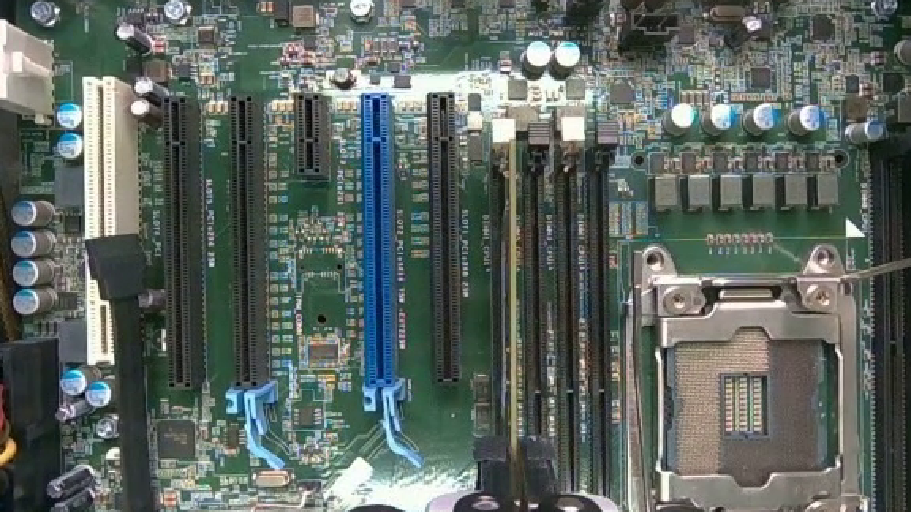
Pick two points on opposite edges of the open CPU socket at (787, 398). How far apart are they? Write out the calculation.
Real span ≈ 6.7 cm
Edge pixels: (656, 405), (859, 395)
Span in pixels = √((859 - 656)² + (405 - 395)²) = 203 px
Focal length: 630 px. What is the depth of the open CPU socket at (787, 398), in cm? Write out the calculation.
Depth = focal length × real span / span in pixels = 630 × 6.7 / 203 = 20.8 cm
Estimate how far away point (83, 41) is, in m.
0.197
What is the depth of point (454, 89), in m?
0.200
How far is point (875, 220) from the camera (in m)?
0.202
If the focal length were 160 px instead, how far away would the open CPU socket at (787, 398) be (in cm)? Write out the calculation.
Depth = focal length × real span / span in pixels = 160 × 6.7 / 203 = 5.3 cm
